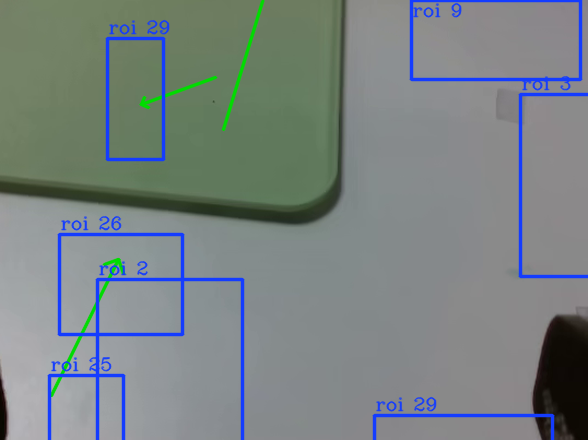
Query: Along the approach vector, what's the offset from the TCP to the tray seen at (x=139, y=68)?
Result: The tray seen at (x=139, y=68) lies ahead of the gripper tips, along the gripper axis, by 35.4cm.
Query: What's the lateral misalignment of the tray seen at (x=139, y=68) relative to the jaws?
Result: The lateral offset of the tray seen at (x=139, y=68) from the gripper fingertips is 7.8cm to the left.
